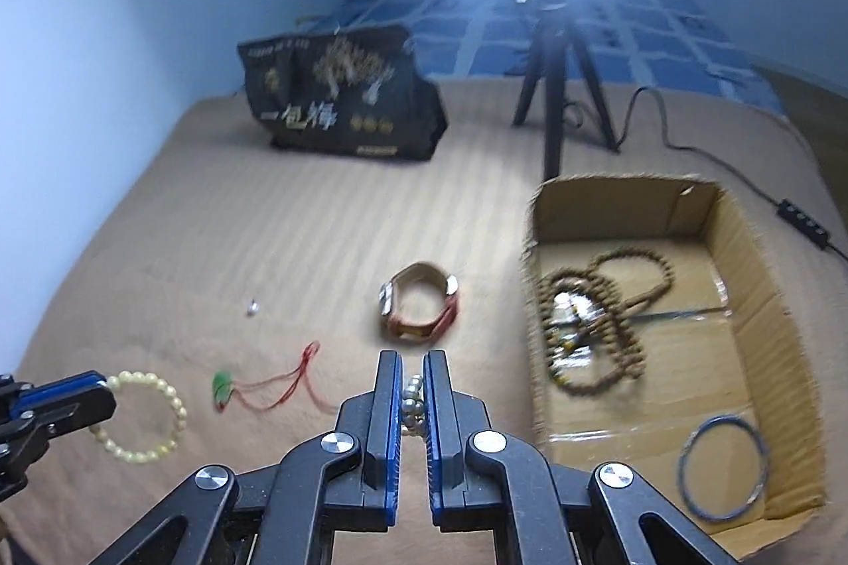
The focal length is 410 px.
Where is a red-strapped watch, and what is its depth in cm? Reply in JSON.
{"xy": [421, 272], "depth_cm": 32.1}
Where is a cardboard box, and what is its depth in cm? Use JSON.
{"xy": [720, 341], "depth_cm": 23.4}
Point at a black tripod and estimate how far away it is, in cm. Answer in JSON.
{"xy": [547, 57], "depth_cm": 30.4}
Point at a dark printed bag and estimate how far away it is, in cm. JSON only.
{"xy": [348, 93], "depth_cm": 40.8}
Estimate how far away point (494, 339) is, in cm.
28.4
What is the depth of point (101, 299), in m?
0.389
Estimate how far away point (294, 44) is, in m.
0.389
